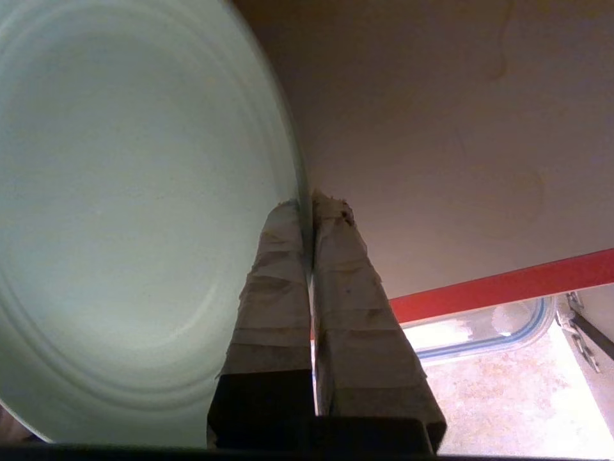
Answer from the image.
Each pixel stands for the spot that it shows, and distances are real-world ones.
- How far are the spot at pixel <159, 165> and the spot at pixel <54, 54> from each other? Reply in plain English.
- The distance of the spot at pixel <159, 165> from the spot at pixel <54, 54> is about 6.4 cm.
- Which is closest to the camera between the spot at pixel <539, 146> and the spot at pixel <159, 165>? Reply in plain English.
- Checking the spot at pixel <539, 146> against the spot at pixel <159, 165>, the one with less depth is the spot at pixel <539, 146>.
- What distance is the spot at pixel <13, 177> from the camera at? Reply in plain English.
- The spot at pixel <13, 177> lies at roughly 18.1 cm from the camera.
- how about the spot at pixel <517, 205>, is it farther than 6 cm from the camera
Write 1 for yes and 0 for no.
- 1
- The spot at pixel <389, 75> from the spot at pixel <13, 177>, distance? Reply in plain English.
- The direct distance between the spot at pixel <389, 75> and the spot at pixel <13, 177> works out to 17.2 cm.
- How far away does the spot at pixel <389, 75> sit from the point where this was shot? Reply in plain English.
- From the viewpoint of this photo, the spot at pixel <389, 75> is 14.8 cm away.
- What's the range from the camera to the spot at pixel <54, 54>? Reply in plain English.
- Measured from the camera, the spot at pixel <54, 54> is 16.1 cm away.
